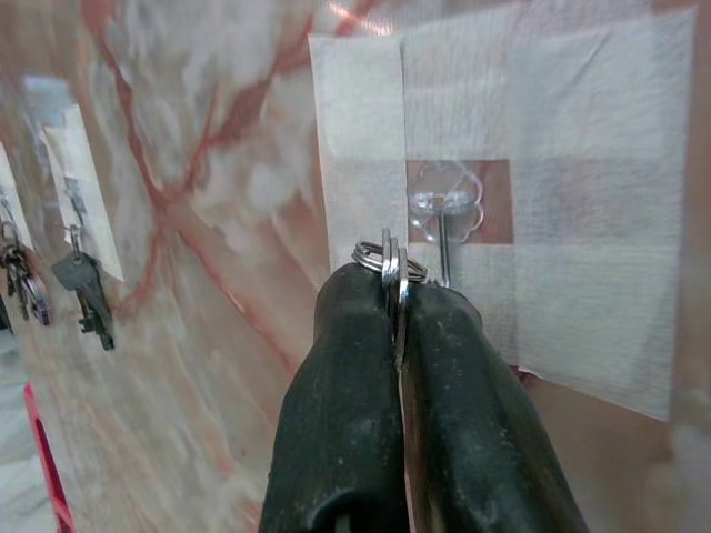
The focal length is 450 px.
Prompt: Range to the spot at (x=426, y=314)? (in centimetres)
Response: 8.3

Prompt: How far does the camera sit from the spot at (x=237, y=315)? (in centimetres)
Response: 21.1

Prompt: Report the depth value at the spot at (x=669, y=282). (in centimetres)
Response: 9.2

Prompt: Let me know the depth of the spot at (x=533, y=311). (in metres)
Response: 0.112

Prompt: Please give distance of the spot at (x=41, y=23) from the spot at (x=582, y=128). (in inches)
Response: 12.6

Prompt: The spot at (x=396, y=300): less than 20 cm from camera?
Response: Yes.

